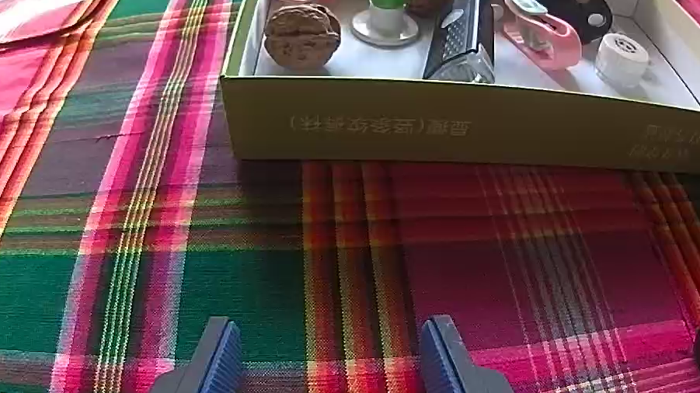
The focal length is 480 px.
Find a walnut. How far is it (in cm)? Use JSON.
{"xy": [302, 36], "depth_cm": 18.4}
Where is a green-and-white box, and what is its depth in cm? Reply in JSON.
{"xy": [485, 135], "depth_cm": 15.6}
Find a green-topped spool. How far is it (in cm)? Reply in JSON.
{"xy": [388, 1], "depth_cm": 20.4}
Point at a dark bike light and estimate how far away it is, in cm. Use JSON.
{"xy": [461, 39], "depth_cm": 17.5}
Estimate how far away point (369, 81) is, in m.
0.14
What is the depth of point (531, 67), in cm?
21.1
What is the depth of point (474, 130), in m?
0.15
